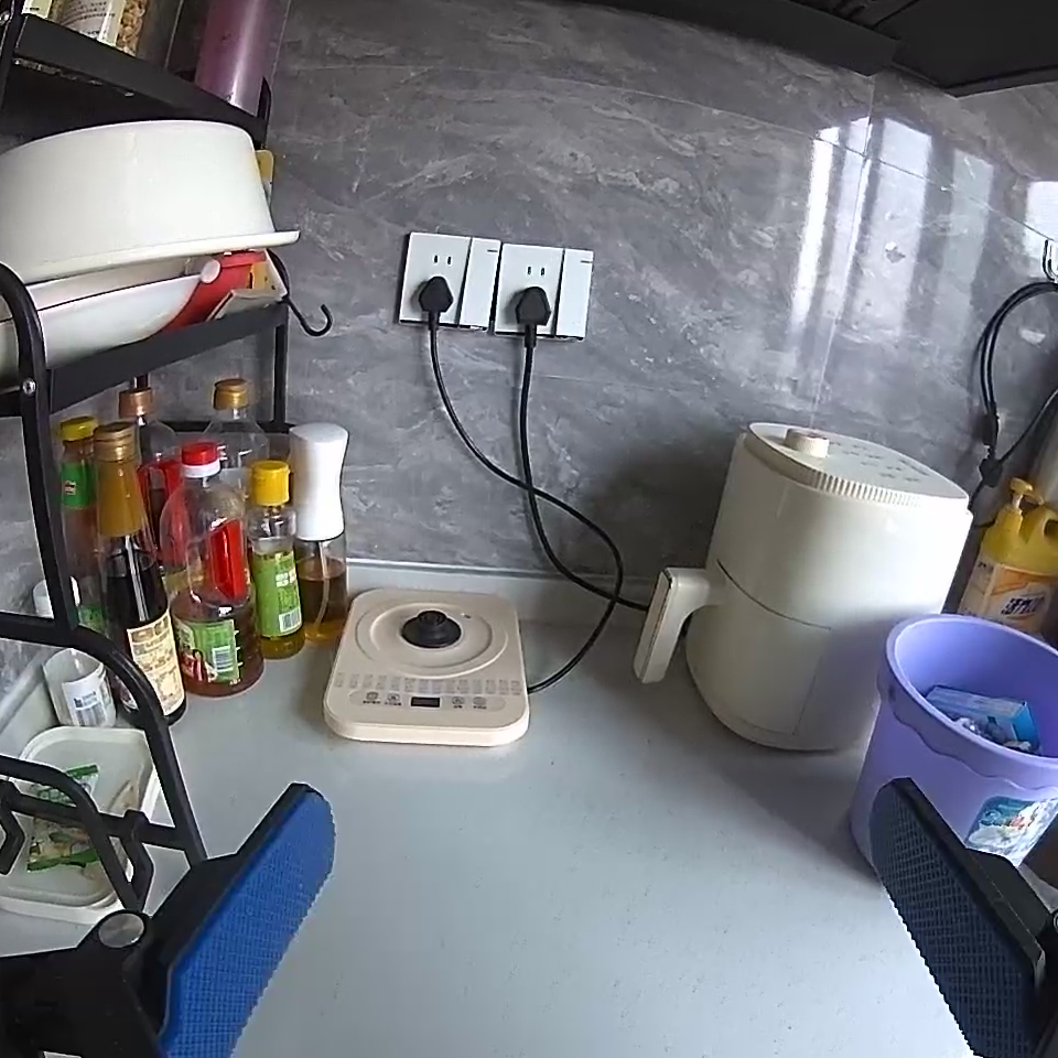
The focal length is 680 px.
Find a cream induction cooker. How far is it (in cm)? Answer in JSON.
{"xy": [430, 666], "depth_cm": 58.1}
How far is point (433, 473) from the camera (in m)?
0.656
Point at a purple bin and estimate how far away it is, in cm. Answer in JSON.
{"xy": [999, 796], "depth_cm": 36.4}
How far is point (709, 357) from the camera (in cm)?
64.1
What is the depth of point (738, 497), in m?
0.571
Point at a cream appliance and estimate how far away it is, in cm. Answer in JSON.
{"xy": [840, 537], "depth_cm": 49.0}
